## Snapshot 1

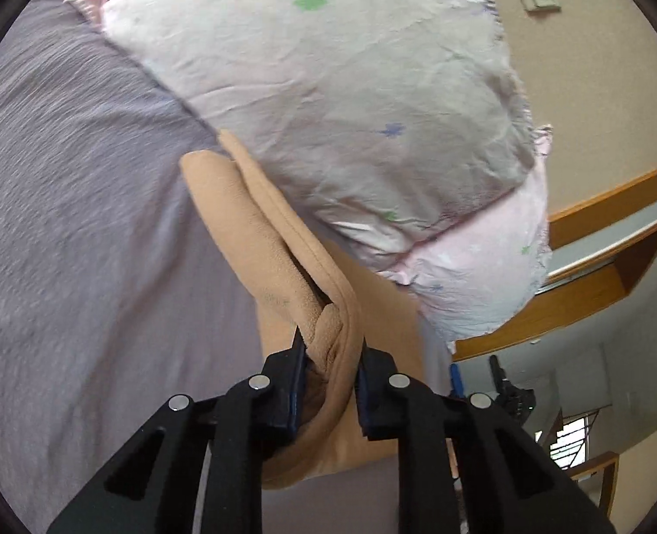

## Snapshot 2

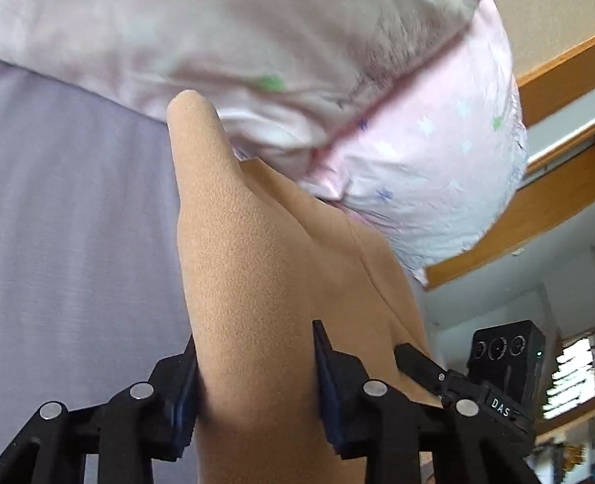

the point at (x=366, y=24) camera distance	19.8 centimetres
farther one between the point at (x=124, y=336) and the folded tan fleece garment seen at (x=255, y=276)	the point at (x=124, y=336)
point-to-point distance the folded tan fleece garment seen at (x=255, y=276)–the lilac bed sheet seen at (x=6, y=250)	10.6 centimetres
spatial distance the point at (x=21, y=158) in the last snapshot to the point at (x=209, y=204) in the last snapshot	10.8 centimetres
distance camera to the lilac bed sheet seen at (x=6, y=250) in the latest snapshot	8.9 centimetres
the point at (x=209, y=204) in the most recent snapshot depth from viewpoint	10.8 centimetres
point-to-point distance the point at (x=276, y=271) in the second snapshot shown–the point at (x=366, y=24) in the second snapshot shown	21.2 centimetres
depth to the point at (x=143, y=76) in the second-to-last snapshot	14.3 centimetres
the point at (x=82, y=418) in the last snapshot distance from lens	6.0 centimetres
